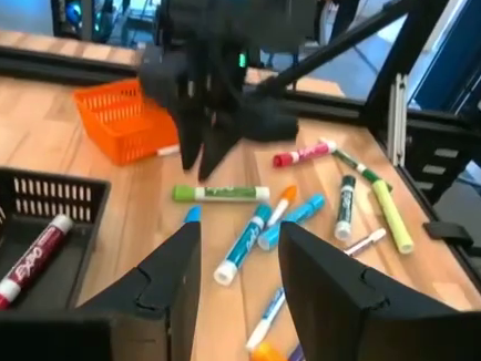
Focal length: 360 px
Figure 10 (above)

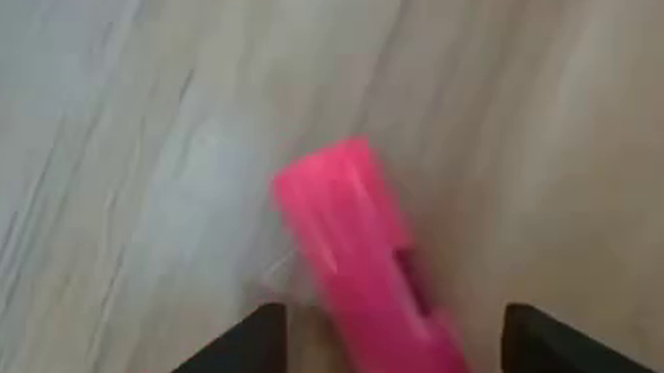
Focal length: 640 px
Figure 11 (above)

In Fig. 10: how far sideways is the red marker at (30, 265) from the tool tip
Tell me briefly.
Maybe 0.164 m left.
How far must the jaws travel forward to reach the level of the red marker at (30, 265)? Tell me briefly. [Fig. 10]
Something like 0.165 m.
